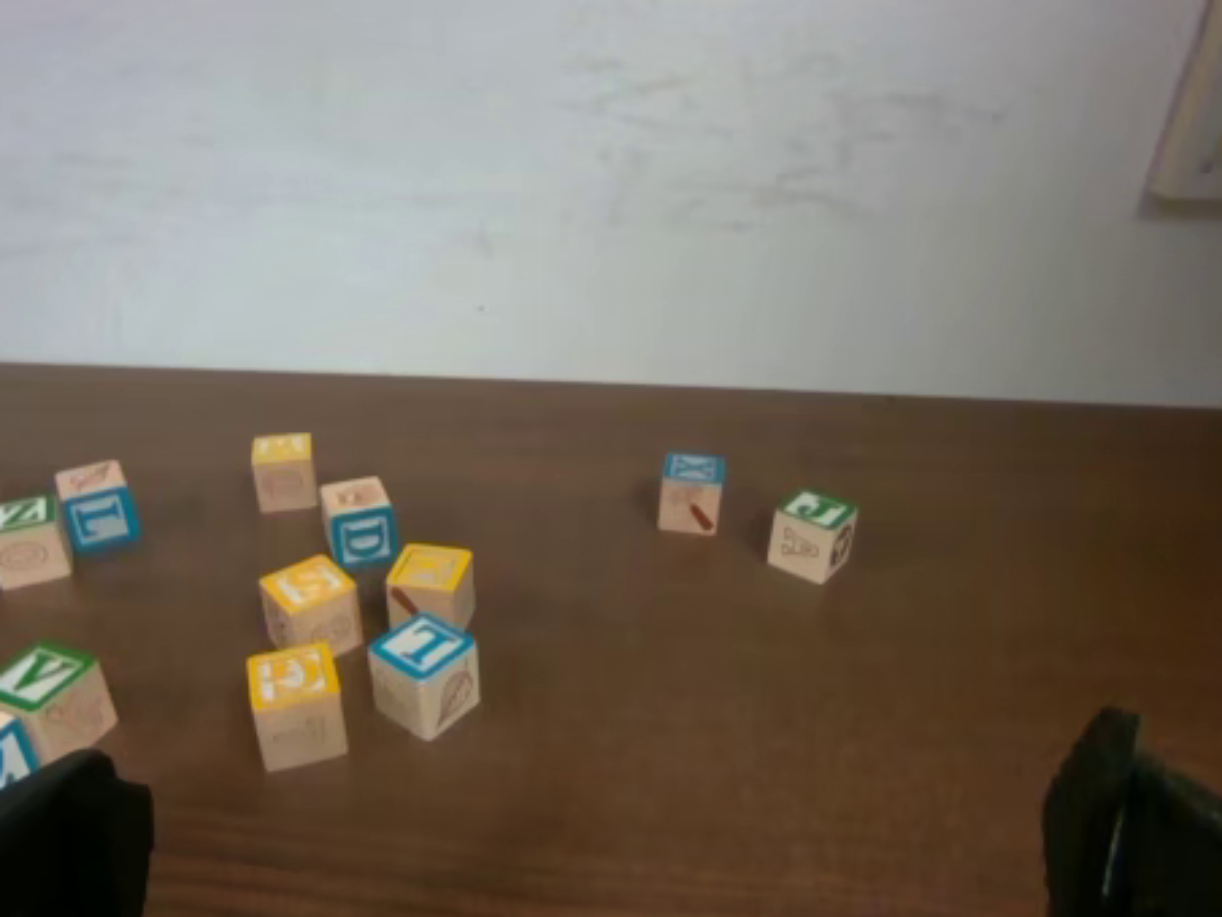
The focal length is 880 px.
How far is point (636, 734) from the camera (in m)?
0.337
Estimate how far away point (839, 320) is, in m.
0.597
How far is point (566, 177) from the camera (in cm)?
56.1
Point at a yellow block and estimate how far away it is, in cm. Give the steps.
Pixel: (293, 674)
Edges: (250, 685), (334, 668)
Size in pixels = sqrt((334 - 250)^2 + (685 - 668)^2) = 86 px
Physical size: about 3.0 cm
Distance = focal length * physical size / size in pixels = 880 * 3.0 / 86 = 30.7 cm
